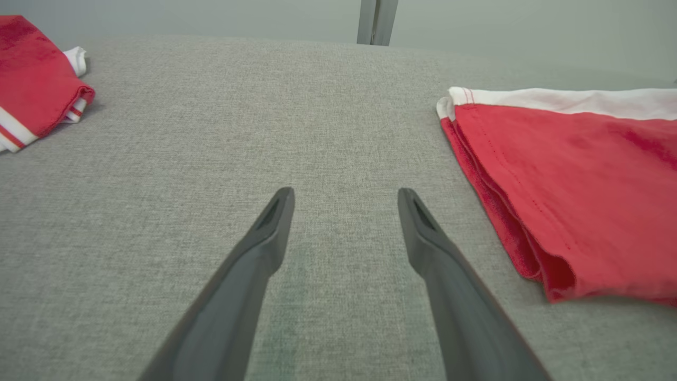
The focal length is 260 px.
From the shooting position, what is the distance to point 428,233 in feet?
0.265

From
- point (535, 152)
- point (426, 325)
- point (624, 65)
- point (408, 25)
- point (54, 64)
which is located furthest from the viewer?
point (624, 65)

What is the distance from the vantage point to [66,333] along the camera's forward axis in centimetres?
9.8

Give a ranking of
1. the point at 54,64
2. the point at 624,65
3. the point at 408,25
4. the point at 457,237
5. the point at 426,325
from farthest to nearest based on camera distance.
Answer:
the point at 624,65, the point at 408,25, the point at 54,64, the point at 457,237, the point at 426,325

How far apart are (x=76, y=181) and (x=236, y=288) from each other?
0.151 metres

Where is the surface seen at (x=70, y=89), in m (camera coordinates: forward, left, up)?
(0.168, 0.185, 0.064)

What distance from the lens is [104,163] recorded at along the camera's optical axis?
0.152m

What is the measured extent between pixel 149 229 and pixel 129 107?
11.8cm

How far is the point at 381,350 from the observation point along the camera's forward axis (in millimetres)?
105

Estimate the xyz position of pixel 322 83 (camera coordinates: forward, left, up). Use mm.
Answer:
(229, 14, 88)

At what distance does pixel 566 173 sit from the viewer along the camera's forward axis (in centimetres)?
16.0

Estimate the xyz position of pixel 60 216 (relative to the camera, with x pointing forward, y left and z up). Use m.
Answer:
(0.128, 0.147, -0.018)

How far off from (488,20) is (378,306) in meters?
0.698

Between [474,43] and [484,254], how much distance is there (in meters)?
0.647

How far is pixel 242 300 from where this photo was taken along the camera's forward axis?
2.51 inches

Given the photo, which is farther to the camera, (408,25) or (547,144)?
(408,25)

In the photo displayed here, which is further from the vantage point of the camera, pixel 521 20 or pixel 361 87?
pixel 521 20

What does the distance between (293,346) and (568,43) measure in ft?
2.903

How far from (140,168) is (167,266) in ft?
0.230

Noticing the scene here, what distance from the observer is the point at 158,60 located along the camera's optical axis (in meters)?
0.241

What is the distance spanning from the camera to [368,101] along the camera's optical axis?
0.700 feet

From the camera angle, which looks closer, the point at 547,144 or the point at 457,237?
the point at 457,237

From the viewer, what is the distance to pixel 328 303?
114mm
